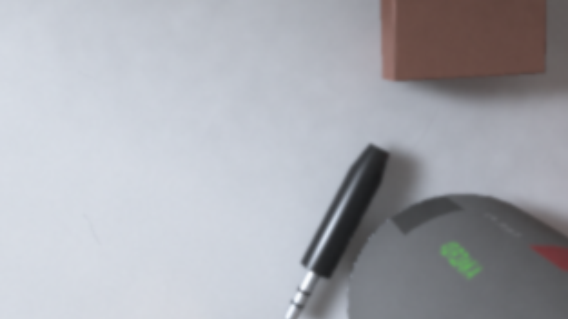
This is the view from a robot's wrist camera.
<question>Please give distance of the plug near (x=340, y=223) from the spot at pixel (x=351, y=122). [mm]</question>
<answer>24 millimetres.</answer>
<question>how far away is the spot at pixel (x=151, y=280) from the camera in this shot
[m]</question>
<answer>0.167 metres.</answer>
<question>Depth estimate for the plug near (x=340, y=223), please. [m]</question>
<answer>0.159 metres.</answer>
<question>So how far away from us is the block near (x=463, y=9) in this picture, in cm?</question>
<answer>14.6 centimetres.</answer>
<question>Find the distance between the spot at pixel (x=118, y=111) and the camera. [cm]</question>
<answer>16.0 centimetres.</answer>
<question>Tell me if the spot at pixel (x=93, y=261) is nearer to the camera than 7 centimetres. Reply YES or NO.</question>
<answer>NO.</answer>
